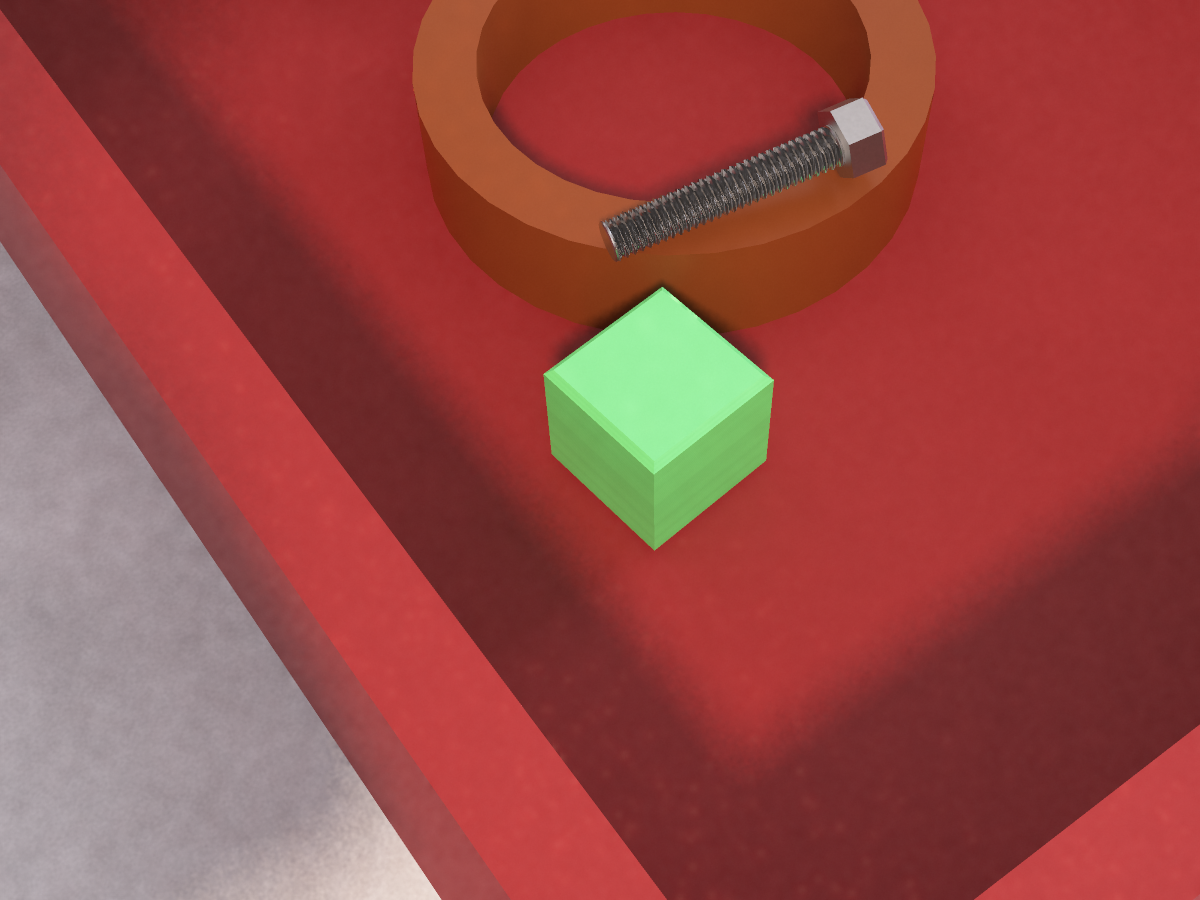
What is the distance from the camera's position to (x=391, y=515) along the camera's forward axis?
292mm

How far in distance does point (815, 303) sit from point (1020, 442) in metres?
0.047

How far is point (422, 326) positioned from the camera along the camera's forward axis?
0.314 meters

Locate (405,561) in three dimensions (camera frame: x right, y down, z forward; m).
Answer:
(-0.024, 0.014, 0.204)

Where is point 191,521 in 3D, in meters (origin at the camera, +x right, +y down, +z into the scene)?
(-0.071, 0.012, 0.288)

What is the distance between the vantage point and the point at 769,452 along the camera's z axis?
0.972 ft

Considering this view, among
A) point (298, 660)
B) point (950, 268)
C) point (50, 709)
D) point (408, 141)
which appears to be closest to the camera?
point (298, 660)

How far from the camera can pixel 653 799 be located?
26.1 centimetres

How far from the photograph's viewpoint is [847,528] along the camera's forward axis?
287 mm

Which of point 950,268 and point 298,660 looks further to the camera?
point 950,268

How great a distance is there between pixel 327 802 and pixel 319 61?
0.546ft

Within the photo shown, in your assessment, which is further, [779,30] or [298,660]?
[779,30]

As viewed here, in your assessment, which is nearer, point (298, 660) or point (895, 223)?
point (298, 660)

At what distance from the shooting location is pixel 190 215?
33.1 centimetres

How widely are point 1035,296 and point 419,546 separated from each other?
4.95 inches

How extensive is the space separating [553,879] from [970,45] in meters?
0.231

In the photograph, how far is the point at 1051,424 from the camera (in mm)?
298

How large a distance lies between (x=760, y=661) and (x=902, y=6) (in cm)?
13.6

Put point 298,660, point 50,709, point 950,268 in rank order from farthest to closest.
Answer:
1. point 950,268
2. point 50,709
3. point 298,660

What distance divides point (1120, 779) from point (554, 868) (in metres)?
0.118

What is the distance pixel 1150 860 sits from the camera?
7.10 inches

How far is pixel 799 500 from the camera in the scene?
0.291m

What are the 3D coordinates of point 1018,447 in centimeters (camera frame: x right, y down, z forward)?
(7.5, 0.0, 29.5)
